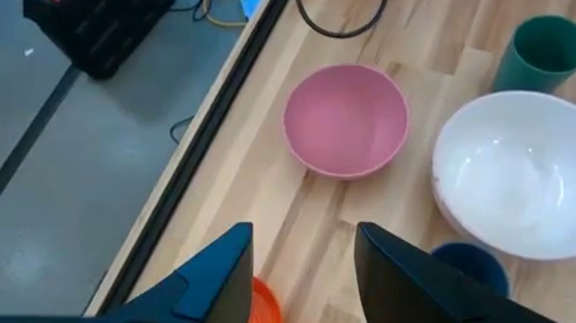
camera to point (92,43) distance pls It's 147.1 cm away.
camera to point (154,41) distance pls It's 169.1 cm away.
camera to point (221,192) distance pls It's 54.6 cm away.
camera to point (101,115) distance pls It's 158.8 cm away.
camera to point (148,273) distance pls It's 51.7 cm away.
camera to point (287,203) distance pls It's 53.1 cm away.
